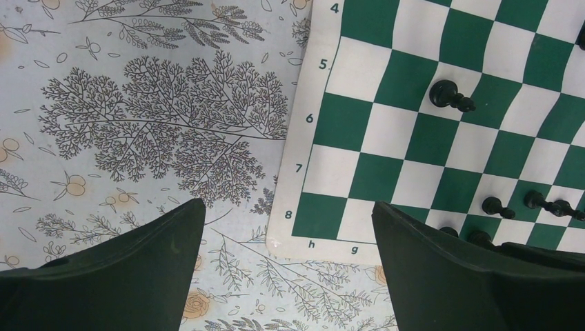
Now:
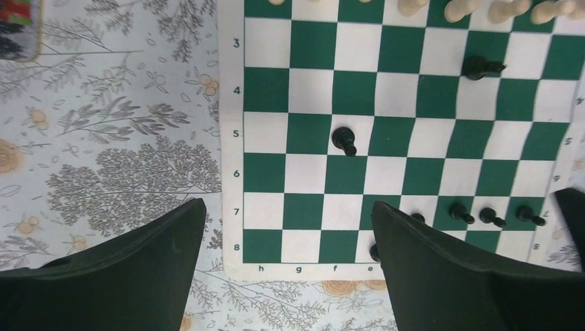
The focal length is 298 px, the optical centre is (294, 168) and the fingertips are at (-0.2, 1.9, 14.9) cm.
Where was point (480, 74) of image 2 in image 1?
out of view
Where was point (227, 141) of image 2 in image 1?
[310, 72]
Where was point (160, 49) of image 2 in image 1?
out of view
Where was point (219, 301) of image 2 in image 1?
[251, 282]
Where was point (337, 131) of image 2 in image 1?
[438, 84]
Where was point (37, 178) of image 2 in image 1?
[29, 82]
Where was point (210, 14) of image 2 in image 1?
out of view
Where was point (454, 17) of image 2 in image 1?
out of view
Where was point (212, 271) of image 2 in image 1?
[250, 242]
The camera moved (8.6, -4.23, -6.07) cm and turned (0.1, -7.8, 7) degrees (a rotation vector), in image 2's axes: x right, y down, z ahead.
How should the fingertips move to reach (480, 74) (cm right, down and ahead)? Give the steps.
In image 1: out of view, so can't triangulate
Depth by eye ≈ 24.3 cm
Right of the camera ≈ 15.4 cm
Down from the camera ≈ -7.8 cm
Offset = (right, down, depth) - fingertips = (15.4, -7.8, 24.3) - (-0.2, 1.9, 14.9) = (15.6, -9.7, 9.4) cm
Would the fingertips close on that exact spot? no
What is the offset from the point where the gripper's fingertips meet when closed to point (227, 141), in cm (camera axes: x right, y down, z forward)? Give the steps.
In image 1: (310, 72)
Lens distortion: small
Corrected for the turn = (310, 72) rotated by (-0.1, 7.8, -7) degrees = (339, 67)
Shift in x = 339 - 227 = 112 px
Pixels from centre = 339 - 294 = 45 px
Depth = (focal length · move right - pixels from centre · move ahead) / shift = (298 · 8.6 - 45 · (-6.07)) / 112 = (2562.8 - (-273.15)) / 112 = 2835.95 / 112 = 25.3 cm
Right of the camera = (x - centre x) · depth / focal length = (227 - 294) · 25.3 / 298 = -5.7 cm
Down from the camera = (y - centre y) · depth / focal length = (141 - 168) · 25.3 / 298 = -2.3 cm
Offset = (right, down, depth) - fingertips = (-5.7, -2.3, 25.3) - (-0.2, 1.9, 14.9) = (-5.5, -4.2, 10.4) cm
Would the fingertips close on that exact spot? no
